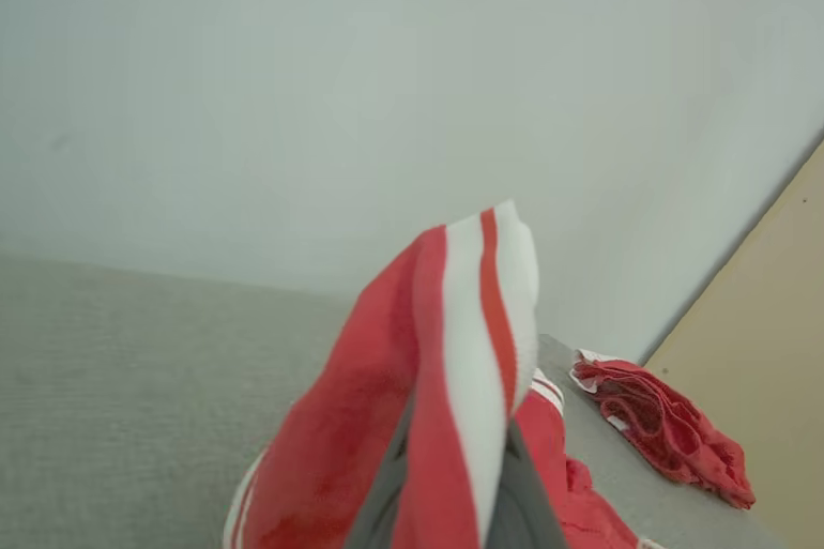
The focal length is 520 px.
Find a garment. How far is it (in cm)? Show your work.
Position in the image: (696, 456)
Edge pixels: (642, 453), (689, 401)
Apparent span = √((689 − 642)² + (453 − 401)²) = 70 px
Physical span ≈ 5.6 cm
Distance from the camera = focal length × physical span ÷ apparent span = 520 × 5.6 ÷ 70 = 41.6 cm
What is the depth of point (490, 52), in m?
0.54
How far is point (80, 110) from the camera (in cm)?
37.7
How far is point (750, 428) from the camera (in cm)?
96.8
